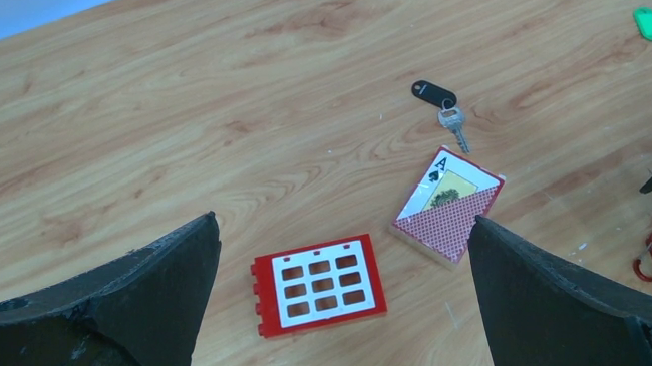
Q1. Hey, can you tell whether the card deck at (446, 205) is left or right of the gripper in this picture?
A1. right

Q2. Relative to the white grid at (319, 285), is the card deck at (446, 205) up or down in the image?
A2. up

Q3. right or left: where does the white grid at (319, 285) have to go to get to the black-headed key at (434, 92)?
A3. right

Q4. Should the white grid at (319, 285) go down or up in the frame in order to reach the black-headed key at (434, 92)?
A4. up

